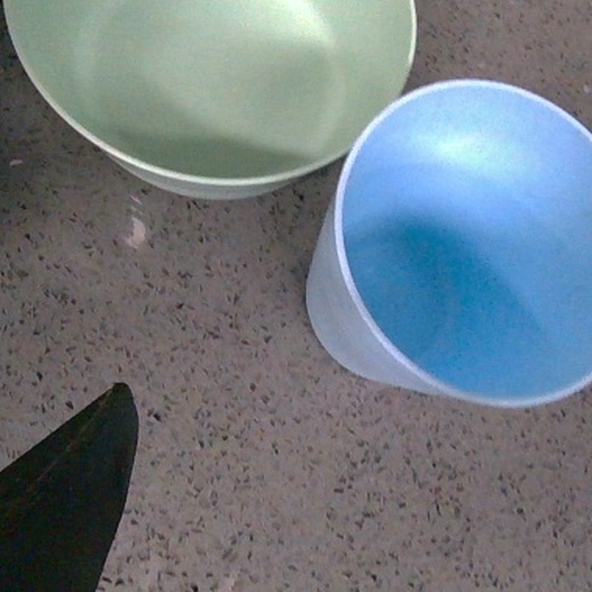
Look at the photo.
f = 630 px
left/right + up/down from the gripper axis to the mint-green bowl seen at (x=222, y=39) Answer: left: 0.045 meters and up: 0.032 meters
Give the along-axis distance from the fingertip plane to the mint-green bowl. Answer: 0.160 meters
